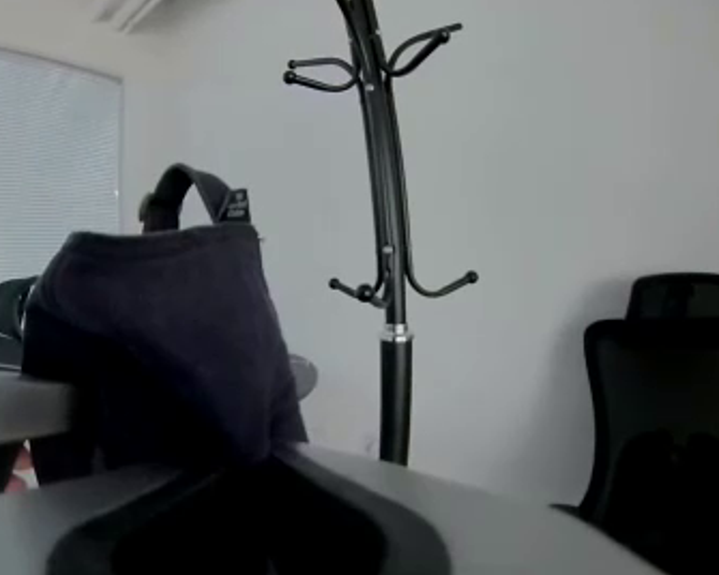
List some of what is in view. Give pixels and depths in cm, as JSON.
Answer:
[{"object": "bag", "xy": [162, 337], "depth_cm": 8.7}, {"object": "coat stand", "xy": [380, 146], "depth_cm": 46.6}]

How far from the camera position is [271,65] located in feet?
4.21

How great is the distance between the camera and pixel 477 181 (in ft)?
3.35

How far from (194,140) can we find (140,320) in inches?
72.92

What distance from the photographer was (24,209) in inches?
39.68

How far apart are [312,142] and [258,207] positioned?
375mm

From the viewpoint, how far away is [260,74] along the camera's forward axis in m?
1.31

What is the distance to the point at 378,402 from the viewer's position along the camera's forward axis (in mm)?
1235

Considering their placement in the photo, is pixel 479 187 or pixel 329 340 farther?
pixel 329 340

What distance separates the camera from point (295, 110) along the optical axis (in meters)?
1.26

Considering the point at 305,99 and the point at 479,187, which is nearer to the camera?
the point at 479,187

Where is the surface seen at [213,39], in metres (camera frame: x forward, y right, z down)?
(1.420, -0.720, -1.419)

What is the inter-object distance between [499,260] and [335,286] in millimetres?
652

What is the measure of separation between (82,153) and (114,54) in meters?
0.75

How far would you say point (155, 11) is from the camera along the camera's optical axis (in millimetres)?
1546

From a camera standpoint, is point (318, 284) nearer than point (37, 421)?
No

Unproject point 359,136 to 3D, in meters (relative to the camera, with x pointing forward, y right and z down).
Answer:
(1.161, 0.021, -0.556)

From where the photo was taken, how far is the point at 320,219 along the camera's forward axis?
1.26 meters
